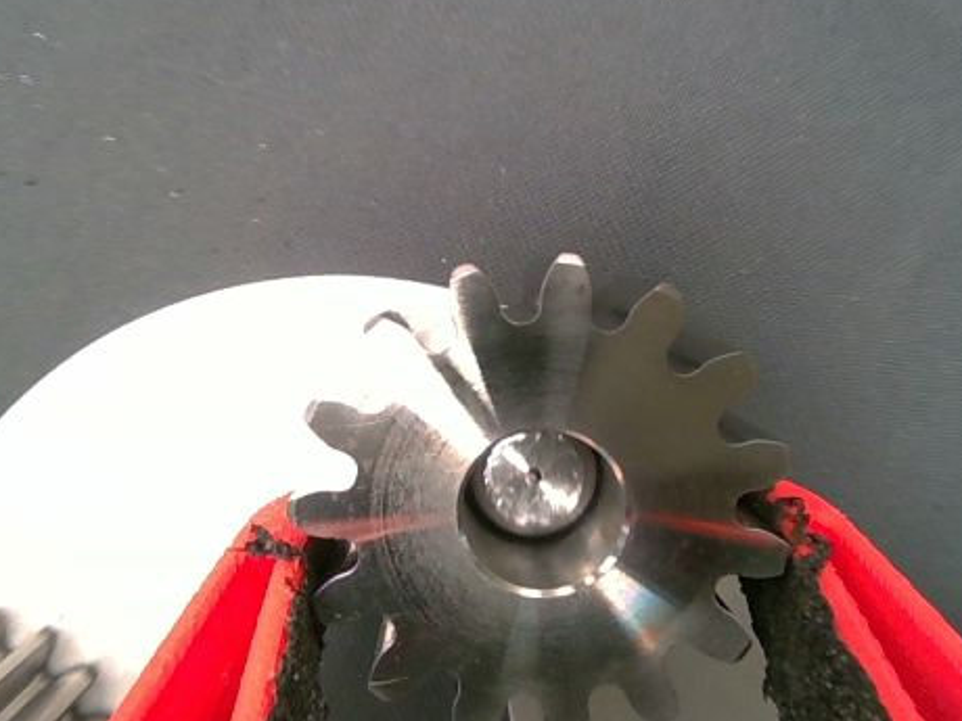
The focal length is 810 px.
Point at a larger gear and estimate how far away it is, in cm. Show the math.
Location: (553, 609)
Endpoints: (469, 267), (600, 681)
Size in pixels = √((600 - 469)² + (681 - 267)²) = 434 px
Real size ≈ 4.2 cm
Depth = focal length · real size / size in pixels = 810 · 4.2 / 434 = 7.8 cm
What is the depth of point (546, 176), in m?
0.119
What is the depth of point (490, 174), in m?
0.120
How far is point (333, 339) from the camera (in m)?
0.115
